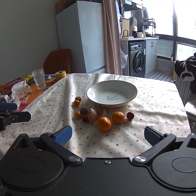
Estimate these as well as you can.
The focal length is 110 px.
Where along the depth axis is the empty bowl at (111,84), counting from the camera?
525 mm
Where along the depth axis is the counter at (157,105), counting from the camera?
401 mm
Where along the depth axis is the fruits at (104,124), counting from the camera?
310 mm
